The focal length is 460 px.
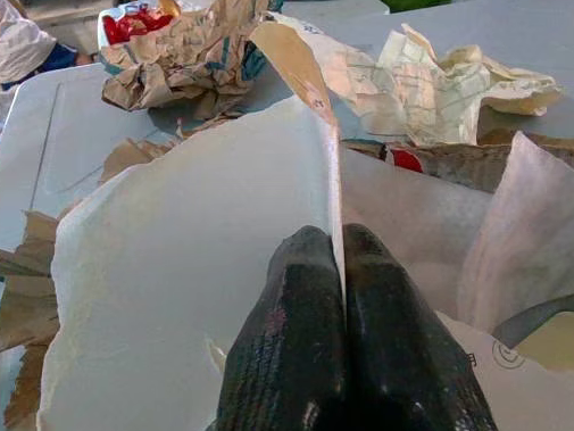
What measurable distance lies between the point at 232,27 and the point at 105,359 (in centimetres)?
25.5

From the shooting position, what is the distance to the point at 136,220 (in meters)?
0.14

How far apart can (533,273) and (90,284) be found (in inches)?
5.61

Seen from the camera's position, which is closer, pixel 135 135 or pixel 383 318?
pixel 383 318

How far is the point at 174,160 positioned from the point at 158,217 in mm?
20

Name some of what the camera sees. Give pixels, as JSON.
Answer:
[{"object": "white paper sheet", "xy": [179, 296]}]

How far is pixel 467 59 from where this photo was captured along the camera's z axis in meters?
0.27

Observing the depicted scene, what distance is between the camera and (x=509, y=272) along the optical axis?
15.4cm

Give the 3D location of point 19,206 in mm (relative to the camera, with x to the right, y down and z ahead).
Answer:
(-144, -5, 250)

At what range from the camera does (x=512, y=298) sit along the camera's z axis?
0.15 m

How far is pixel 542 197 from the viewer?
0.16 metres

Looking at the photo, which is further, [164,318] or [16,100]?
[16,100]

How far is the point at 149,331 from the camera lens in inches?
4.74

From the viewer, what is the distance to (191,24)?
33.2 cm

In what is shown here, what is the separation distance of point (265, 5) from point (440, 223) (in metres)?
0.22

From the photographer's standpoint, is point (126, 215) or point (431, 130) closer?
point (126, 215)

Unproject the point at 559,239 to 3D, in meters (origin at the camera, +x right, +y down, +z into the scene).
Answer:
(0.094, 0.008, 0.157)

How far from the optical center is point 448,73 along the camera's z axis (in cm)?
25.6
